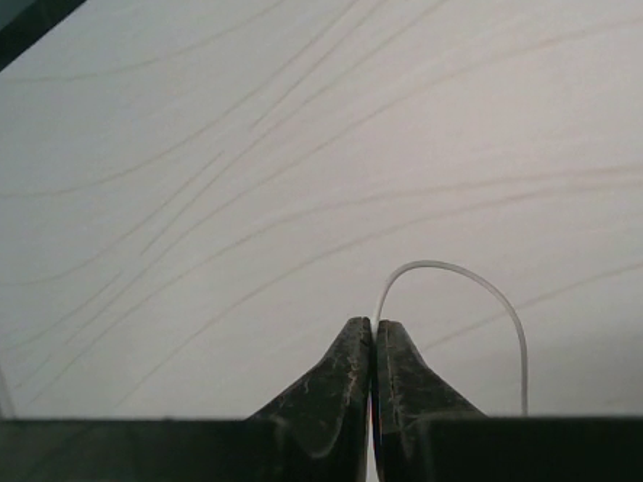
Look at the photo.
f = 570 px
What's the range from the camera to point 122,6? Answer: Approximately 51.1 cm.
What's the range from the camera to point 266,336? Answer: Approximately 49.0 cm.
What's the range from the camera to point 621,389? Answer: Approximately 33.8 cm.
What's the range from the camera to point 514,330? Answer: Approximately 37.3 cm.
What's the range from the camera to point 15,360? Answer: Approximately 71.6 cm.
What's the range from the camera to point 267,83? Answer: Approximately 44.8 cm.
